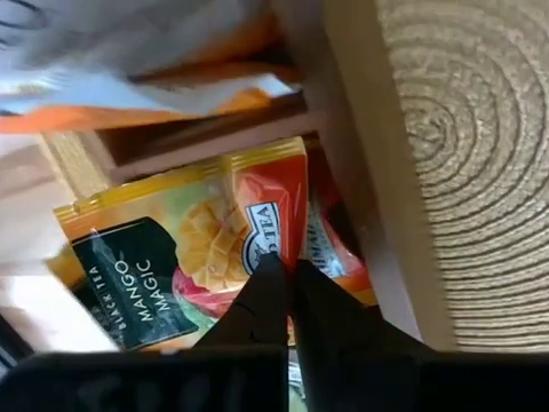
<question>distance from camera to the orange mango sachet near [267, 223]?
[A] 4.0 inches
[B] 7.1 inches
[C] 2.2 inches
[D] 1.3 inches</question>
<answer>[A]</answer>
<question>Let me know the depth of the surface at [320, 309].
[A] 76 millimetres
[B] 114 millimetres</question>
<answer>[A]</answer>
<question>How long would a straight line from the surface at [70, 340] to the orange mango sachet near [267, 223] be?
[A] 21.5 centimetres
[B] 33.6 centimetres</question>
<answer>[B]</answer>
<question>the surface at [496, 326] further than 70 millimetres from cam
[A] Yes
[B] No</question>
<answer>[A]</answer>
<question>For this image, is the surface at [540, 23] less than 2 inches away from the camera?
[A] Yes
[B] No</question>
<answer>[B]</answer>
